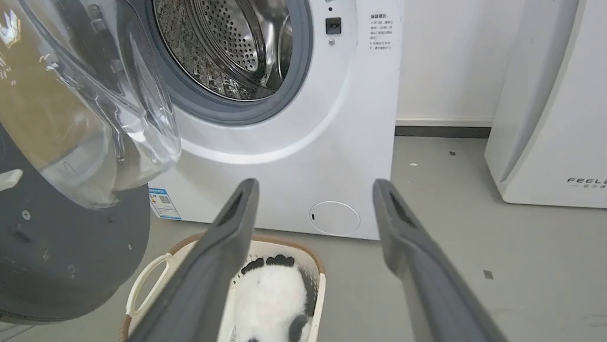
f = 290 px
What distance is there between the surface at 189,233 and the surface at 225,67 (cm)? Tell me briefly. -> It's about 47.1 cm.
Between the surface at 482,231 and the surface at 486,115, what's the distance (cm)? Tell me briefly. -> Close to 44.0 cm.
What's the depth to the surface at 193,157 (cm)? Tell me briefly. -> 62.5 cm from the camera.
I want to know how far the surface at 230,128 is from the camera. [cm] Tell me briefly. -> It's about 57.5 cm away.
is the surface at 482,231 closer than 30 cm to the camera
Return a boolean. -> False
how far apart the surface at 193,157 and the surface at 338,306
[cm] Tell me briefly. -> That's roughly 43.2 cm.
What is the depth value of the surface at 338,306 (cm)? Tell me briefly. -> Looks like 57.5 cm.
